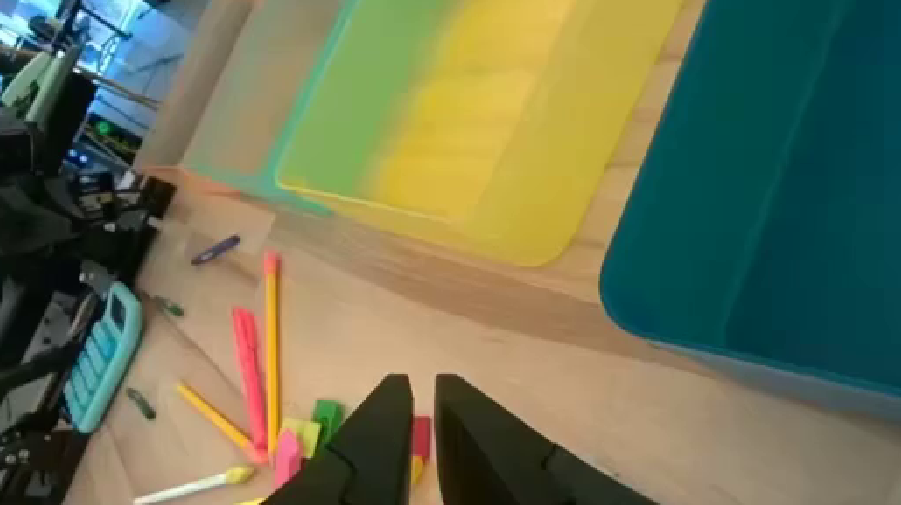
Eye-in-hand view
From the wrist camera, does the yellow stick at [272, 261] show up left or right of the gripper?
Left
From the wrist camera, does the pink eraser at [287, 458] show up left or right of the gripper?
Left
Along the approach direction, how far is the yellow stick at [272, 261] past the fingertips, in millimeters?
Approximately 337 mm
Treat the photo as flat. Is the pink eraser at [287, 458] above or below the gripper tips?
Below
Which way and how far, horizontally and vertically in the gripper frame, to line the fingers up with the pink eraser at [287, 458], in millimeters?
63 mm left, then 153 mm down
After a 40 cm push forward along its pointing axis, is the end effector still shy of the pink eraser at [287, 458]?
No
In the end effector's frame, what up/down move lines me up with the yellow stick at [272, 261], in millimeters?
76 mm down
